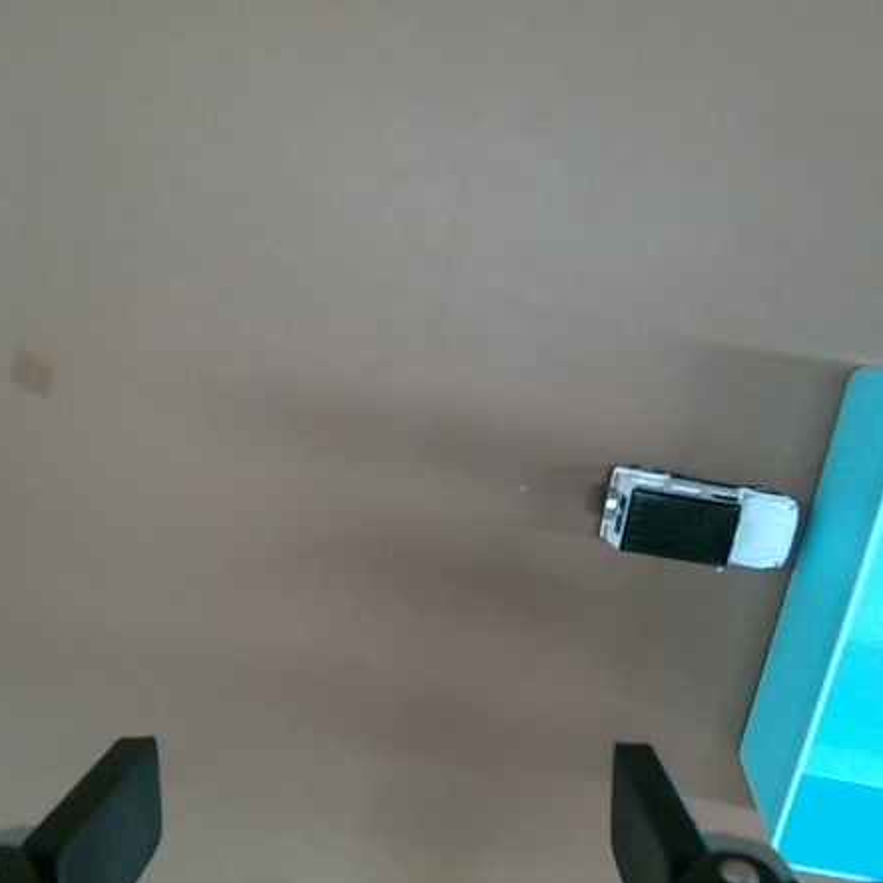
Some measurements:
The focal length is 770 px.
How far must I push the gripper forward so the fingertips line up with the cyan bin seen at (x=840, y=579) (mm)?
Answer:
Roughly 286 mm.
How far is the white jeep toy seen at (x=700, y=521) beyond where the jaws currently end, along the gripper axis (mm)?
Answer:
About 316 mm, forward only.
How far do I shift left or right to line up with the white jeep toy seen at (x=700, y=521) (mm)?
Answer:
I'd say 172 mm to the right.
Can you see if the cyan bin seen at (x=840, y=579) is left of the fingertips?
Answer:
no
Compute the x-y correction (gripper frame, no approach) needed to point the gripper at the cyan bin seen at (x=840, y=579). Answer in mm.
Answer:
The gripper should go 247 mm to the right and 32 mm down.
